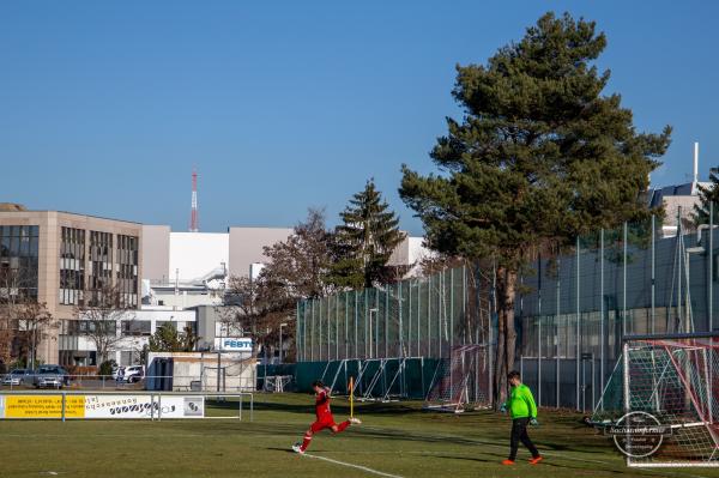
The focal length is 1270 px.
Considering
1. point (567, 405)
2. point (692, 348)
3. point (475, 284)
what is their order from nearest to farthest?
point (692, 348)
point (567, 405)
point (475, 284)

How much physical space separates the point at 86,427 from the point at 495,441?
1241 centimetres

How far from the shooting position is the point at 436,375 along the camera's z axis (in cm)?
5875

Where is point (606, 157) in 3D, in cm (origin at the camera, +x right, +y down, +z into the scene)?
(914, -301, 4700)

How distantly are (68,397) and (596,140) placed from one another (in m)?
21.6

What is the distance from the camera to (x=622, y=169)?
1807 inches

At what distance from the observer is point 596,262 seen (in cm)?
4447

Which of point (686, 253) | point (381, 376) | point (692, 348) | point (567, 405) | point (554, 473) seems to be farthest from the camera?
point (381, 376)

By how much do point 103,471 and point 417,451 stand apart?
8249 millimetres

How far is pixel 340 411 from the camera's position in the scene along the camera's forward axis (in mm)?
52781

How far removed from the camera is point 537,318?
49781 millimetres

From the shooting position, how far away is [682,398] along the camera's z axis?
93.5 feet

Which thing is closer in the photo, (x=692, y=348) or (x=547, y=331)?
(x=692, y=348)

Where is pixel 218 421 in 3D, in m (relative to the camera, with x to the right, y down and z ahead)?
(-4.64, 6.01, 41.94)

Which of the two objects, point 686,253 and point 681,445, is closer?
point 681,445

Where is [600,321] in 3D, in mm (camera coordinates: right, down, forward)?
(8317, 2848, 43812)

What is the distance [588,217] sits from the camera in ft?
149

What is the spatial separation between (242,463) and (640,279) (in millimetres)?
21430

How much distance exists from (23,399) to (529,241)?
1859 cm

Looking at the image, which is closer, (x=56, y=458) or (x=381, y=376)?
(x=56, y=458)

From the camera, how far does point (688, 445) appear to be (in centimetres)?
2488

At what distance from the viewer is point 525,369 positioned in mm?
50656

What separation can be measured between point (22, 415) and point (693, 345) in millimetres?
22123
